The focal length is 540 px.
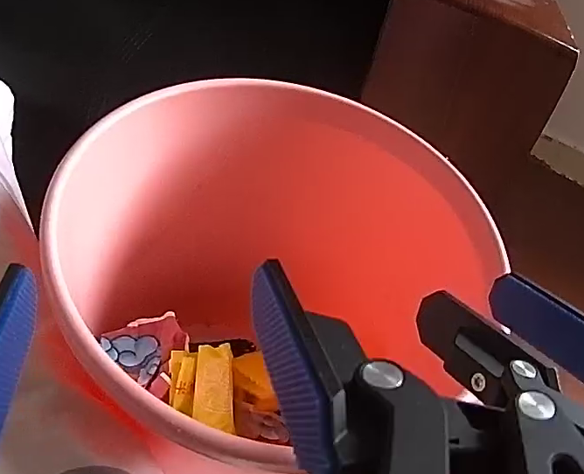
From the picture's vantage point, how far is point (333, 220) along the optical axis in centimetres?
35.9

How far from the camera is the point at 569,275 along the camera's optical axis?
3.462 feet

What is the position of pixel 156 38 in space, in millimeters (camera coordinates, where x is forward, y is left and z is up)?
(619, 163, 245)

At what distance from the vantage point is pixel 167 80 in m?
0.569

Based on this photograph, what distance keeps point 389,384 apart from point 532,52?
42.6cm

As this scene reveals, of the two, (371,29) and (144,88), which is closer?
(144,88)

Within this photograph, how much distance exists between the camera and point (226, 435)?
0.170 metres

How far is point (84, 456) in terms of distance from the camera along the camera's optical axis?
7.00 inches

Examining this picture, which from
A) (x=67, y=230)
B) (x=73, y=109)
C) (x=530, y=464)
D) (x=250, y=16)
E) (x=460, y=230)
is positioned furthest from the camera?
(x=250, y=16)

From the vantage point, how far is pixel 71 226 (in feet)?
0.744

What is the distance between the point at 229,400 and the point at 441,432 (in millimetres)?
249

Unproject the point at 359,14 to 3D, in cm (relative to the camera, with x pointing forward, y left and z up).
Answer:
(81.9, -12.3, 35.0)

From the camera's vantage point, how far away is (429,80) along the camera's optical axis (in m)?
0.470

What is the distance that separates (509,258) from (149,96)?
93.8 cm

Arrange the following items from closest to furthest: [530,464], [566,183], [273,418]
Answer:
[530,464]
[273,418]
[566,183]

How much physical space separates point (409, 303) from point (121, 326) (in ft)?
0.626

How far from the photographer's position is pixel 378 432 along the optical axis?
0.080 metres

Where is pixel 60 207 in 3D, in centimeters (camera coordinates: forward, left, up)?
(21.2, 9.7, 1.1)

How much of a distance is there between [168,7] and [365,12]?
0.335 m

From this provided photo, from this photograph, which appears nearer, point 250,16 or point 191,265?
point 191,265

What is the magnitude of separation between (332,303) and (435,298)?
0.232 meters

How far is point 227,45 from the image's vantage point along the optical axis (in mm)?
650

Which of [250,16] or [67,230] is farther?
[250,16]
